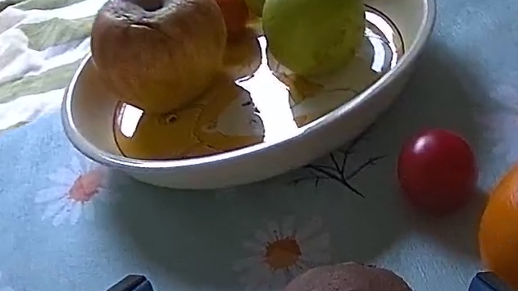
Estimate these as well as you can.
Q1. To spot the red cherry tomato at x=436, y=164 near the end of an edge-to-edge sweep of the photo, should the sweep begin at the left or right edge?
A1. Left.

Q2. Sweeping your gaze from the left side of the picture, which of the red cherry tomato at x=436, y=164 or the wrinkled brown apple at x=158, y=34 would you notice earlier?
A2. The wrinkled brown apple.

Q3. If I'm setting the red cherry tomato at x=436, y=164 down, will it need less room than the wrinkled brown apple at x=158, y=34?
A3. Yes.

